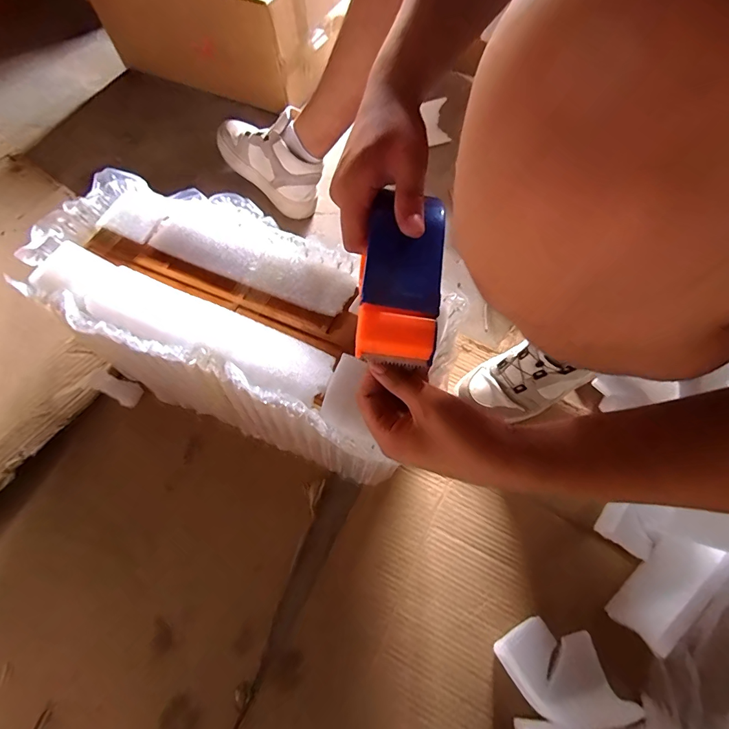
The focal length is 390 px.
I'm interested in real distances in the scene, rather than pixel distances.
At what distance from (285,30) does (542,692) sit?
1.184 meters

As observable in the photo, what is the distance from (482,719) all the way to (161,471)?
54.1 centimetres

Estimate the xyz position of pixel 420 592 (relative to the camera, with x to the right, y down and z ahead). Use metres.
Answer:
(0.076, 0.308, 0.527)

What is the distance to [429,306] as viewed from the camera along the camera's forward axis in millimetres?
297

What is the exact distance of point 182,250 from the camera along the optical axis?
0.511 meters

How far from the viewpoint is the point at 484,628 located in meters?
0.501

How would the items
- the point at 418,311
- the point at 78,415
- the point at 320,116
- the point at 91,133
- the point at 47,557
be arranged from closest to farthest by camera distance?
the point at 418,311 → the point at 47,557 → the point at 78,415 → the point at 320,116 → the point at 91,133

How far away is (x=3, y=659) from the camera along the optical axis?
1.597ft

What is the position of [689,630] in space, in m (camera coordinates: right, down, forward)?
(0.374, 0.306, 0.449)

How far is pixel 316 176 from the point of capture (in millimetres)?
748

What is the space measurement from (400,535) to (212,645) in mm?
280

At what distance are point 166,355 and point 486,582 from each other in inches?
19.68

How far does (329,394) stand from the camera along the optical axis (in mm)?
401

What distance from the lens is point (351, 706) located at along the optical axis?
18.77 inches

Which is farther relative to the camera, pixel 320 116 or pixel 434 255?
pixel 320 116

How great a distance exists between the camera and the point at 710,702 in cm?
41.9

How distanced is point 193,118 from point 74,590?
101.6 centimetres

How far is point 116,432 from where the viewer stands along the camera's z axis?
1.975 feet

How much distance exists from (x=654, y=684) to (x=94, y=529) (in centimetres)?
74.8

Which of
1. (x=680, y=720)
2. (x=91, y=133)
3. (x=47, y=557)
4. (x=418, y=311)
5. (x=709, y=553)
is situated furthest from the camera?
(x=91, y=133)

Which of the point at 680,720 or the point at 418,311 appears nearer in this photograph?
the point at 418,311

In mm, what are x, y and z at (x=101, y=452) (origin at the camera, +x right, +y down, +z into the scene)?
(-397, 133, 589)

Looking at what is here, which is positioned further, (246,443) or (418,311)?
(246,443)
